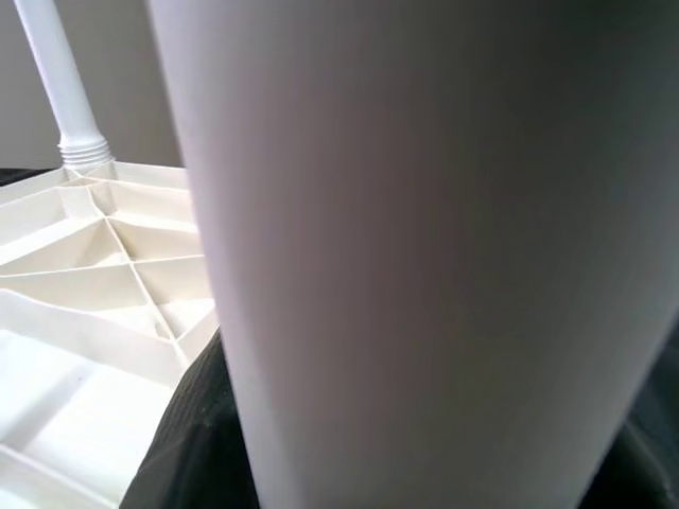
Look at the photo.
- Is the point at (161, 262) or is the point at (30, 406) the farther one from the camera?
Options: the point at (161, 262) | the point at (30, 406)
- the point at (161, 262)
- In this picture, how far from the camera is the point at (129, 428)?
Options: 0.175 m | 0.358 m | 0.086 m
- 0.175 m
- Quick one: depth of the point at (417, 144)?
Options: 0.085 m | 0.042 m | 0.021 m
- 0.042 m
- Range to the point at (31, 339)?
Options: 0.108 m | 0.469 m | 0.052 m | 0.225 m
- 0.225 m
